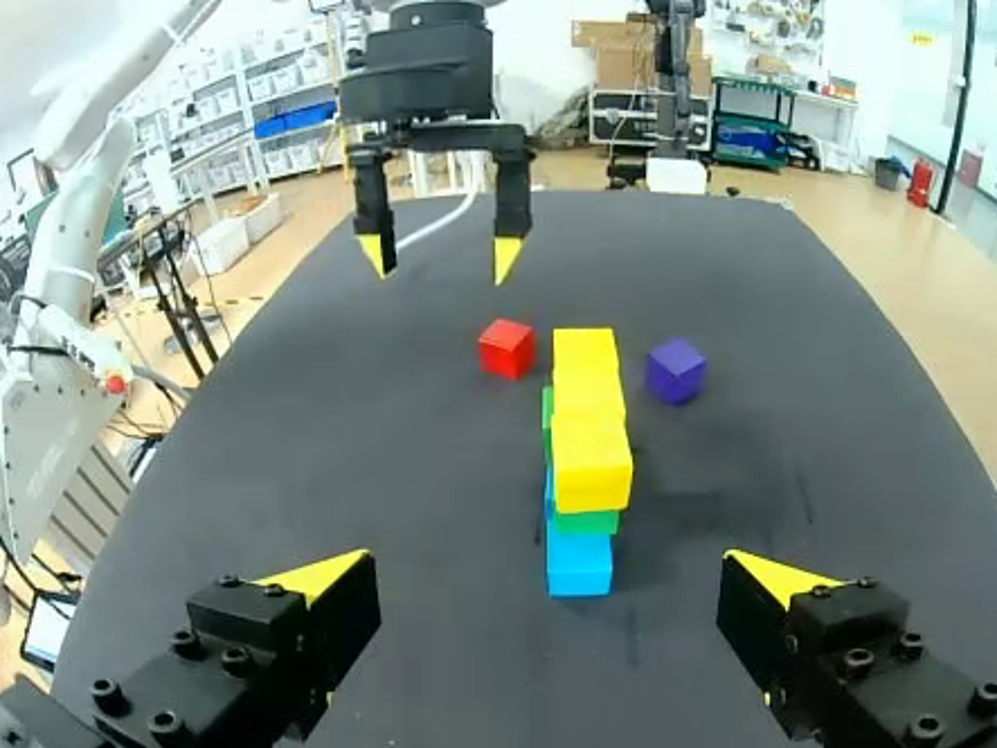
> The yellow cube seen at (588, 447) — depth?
Roughly 0.186 meters from the viewpoint.
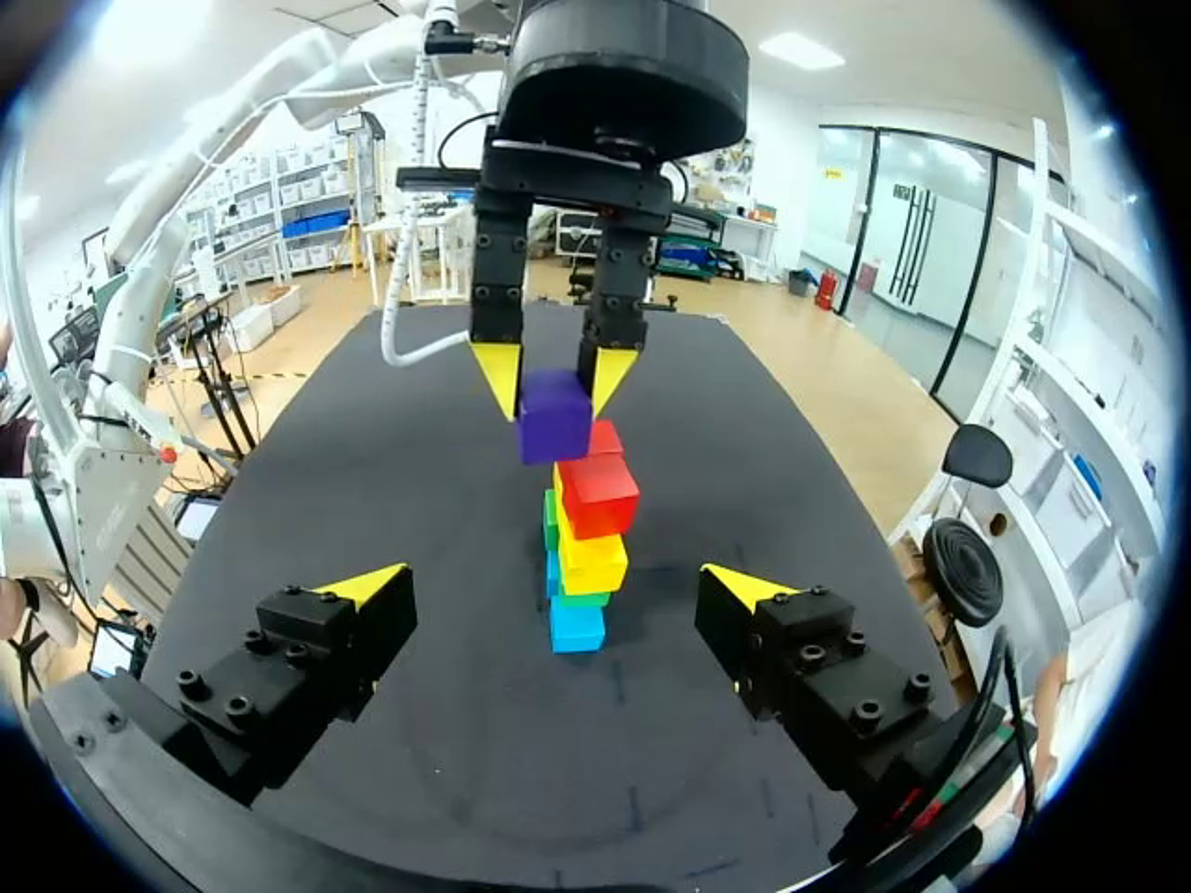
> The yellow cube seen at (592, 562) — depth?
Roughly 0.192 meters from the viewpoint.
